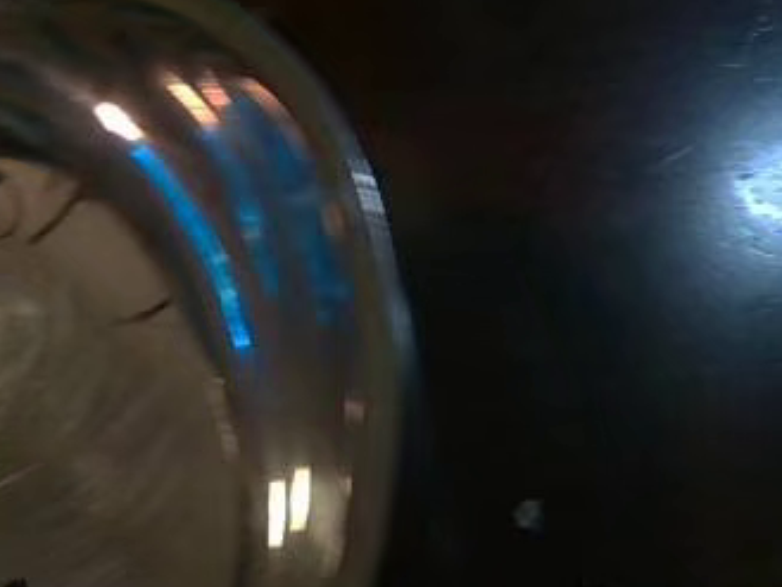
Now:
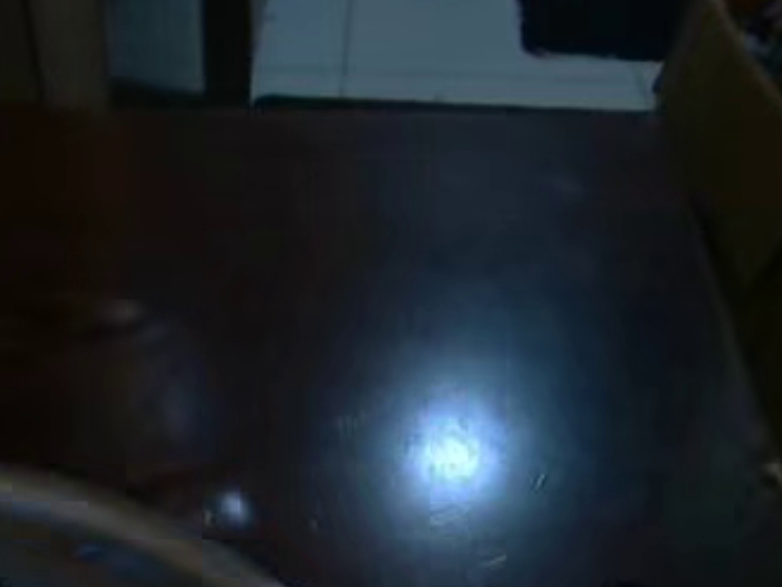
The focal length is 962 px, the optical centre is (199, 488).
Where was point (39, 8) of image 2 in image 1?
out of view
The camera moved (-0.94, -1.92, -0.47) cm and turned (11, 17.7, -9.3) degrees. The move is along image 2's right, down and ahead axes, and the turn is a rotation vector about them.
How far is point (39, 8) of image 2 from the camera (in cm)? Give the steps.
In image 1: out of view, so can't triangulate
Estimated depth: about 73.6 cm
